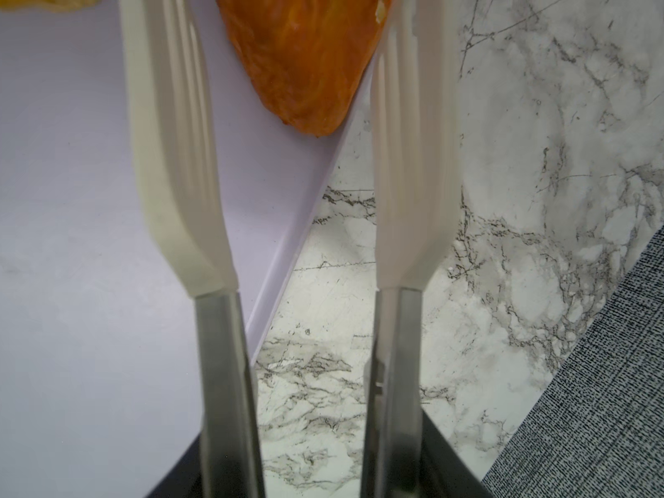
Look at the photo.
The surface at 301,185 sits 15cm from the camera.
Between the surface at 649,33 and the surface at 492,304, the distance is 23cm.
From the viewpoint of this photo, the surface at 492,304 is 26cm away.
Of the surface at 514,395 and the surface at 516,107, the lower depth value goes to the surface at 516,107.
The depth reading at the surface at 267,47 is 10cm.
